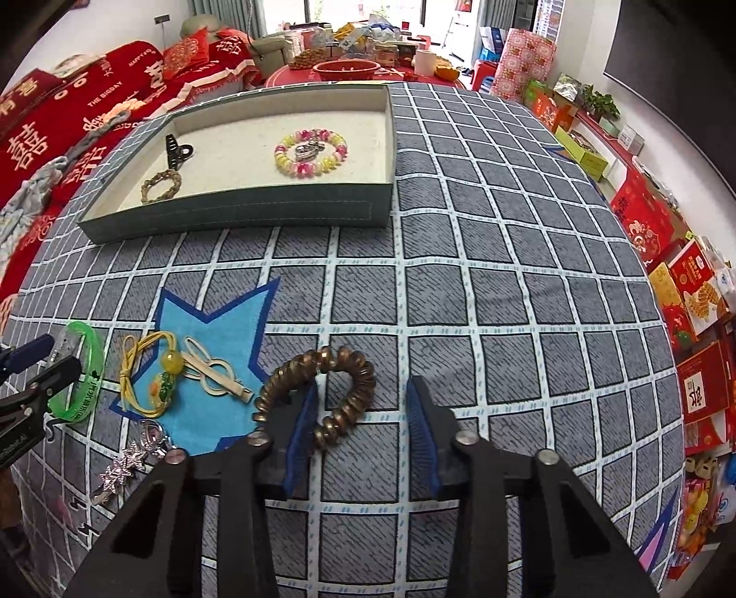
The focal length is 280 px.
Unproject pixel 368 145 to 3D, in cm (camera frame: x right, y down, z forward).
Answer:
(0.7, -15.3, 22.4)

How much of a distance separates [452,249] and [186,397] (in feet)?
0.578

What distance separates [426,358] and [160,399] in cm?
13.7

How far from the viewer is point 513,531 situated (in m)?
0.092

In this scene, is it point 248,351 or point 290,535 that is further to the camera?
point 248,351

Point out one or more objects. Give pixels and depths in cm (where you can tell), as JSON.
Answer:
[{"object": "brown coil hair tie", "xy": [354, 368]}, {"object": "beige clip", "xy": [216, 368], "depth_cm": 13.3}]

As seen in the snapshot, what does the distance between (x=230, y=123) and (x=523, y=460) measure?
0.406 m

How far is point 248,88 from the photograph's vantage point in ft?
5.148

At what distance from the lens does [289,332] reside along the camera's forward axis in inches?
5.57

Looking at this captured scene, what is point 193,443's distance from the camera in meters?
0.114

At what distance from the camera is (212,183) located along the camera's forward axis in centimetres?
20.1

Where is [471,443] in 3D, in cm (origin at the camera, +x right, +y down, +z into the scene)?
(3.3, 3.8, 7.3)

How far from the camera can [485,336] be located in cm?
14.0

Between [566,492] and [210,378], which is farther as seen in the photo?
[210,378]

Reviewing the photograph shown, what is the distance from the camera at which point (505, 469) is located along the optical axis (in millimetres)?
65

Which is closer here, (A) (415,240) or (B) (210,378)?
(B) (210,378)

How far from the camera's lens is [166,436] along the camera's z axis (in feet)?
0.361

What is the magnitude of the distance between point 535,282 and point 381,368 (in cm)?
11.5
